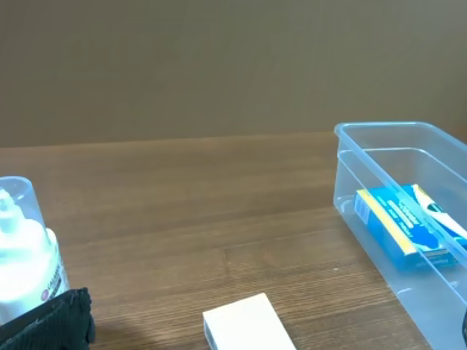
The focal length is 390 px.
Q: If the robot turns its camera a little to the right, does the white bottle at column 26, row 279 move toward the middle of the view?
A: No
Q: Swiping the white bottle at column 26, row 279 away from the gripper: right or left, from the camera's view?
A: Left
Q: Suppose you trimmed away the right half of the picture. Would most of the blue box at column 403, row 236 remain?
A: No
